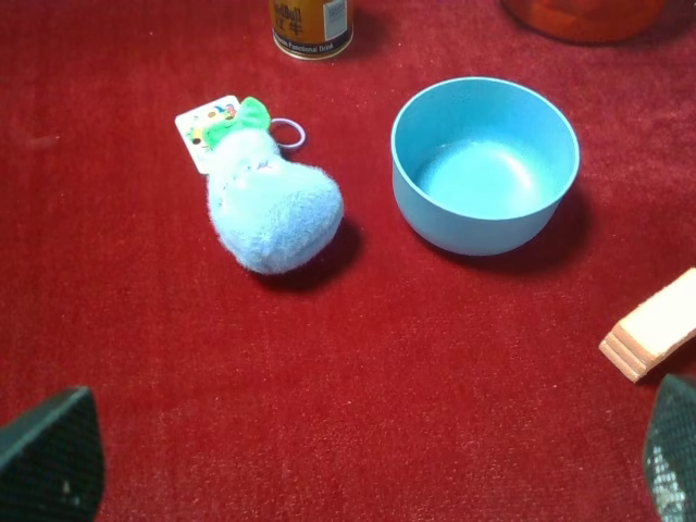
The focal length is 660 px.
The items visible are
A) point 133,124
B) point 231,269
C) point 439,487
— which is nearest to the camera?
point 439,487

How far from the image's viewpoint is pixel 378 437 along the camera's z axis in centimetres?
36.2

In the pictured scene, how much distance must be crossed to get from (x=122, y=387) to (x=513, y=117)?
298mm

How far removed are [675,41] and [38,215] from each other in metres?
0.498

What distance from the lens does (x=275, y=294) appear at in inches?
16.15

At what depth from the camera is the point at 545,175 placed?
1.435 ft

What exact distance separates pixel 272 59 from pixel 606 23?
260 mm

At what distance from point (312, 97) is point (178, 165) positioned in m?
0.114

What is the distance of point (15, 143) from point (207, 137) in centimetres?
14.8

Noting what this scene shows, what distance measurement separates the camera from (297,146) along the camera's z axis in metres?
0.473

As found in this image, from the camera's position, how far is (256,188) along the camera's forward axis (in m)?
0.386

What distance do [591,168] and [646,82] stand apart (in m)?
0.103

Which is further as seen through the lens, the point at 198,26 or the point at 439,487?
the point at 198,26

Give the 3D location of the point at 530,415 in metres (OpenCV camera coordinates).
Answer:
(0.101, 0.087, 0.369)

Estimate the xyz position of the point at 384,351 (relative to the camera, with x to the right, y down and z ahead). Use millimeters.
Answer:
(22, 55, 390)

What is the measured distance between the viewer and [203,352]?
1.277 ft

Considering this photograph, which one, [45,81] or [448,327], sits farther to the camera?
[45,81]

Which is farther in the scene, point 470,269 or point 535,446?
point 470,269

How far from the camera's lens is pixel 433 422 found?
367 mm

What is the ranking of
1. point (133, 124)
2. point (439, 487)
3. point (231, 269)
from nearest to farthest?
1. point (439, 487)
2. point (231, 269)
3. point (133, 124)

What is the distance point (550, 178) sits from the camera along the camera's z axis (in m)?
0.431

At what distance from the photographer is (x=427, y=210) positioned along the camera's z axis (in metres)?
0.389

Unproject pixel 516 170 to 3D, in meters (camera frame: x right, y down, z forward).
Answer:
(0.115, -0.060, 0.455)
